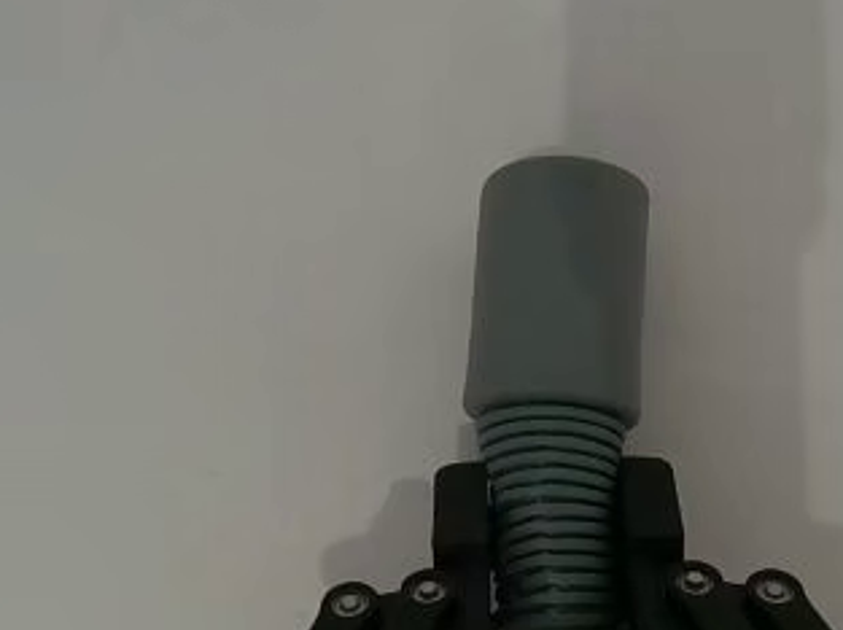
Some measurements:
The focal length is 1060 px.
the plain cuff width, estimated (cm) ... 3
